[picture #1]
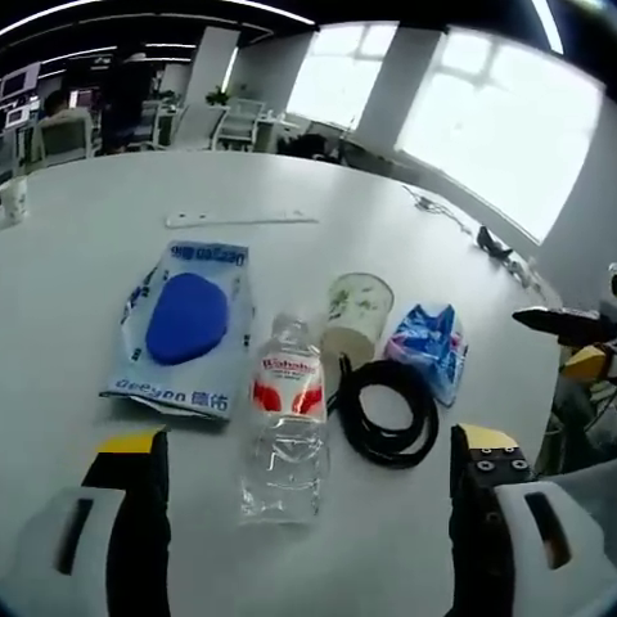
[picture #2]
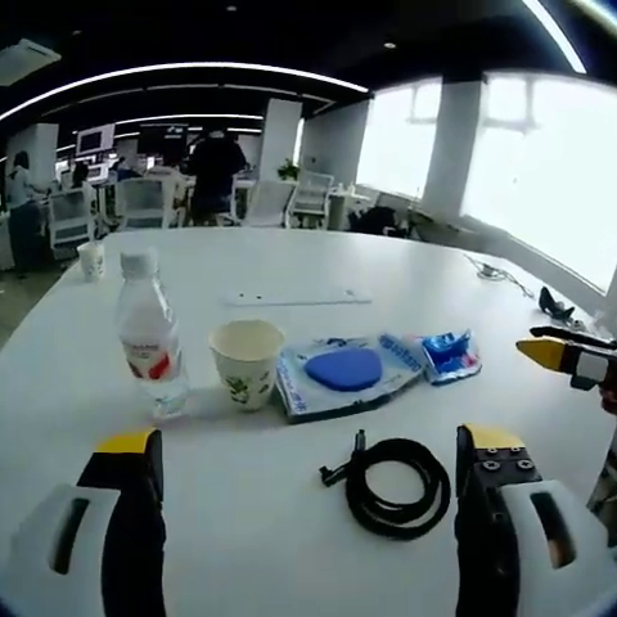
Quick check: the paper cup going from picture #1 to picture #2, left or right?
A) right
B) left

B)

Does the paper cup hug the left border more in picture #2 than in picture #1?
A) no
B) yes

B)

